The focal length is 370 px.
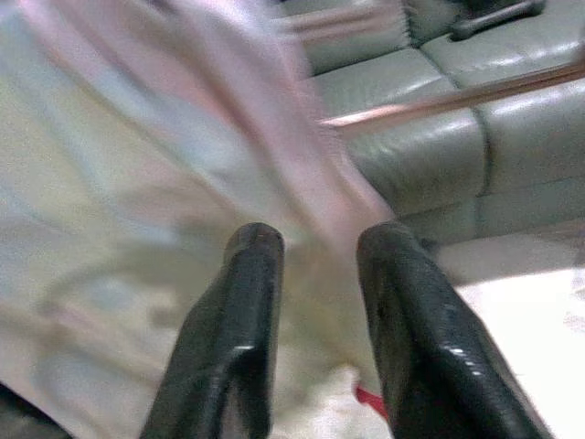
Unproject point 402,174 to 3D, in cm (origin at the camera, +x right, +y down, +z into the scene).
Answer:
(20.8, -8.7, 70.2)

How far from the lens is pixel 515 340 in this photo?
0.781 m

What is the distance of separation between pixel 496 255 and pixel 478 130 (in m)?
0.398

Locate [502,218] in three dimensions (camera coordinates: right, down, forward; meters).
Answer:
(0.474, -0.003, 0.827)

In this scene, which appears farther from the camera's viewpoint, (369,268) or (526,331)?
(526,331)

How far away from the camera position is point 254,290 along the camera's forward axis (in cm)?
6.6

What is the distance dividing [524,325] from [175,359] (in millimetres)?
928

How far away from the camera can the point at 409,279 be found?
0.069m

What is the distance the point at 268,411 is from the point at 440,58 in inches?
40.28

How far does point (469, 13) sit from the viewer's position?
894 mm

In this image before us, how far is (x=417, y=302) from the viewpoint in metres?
0.064

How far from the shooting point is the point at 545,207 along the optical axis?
31.62 inches

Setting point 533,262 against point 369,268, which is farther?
point 533,262

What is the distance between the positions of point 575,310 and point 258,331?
972 millimetres

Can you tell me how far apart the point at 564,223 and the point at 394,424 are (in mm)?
1007

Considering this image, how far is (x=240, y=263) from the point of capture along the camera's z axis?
0.073 m

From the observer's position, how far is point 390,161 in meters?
0.698

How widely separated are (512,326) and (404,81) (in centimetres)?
60.9

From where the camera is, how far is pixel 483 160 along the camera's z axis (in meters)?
0.693

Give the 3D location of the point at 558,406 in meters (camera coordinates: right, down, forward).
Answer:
(0.496, 0.351, 0.681)
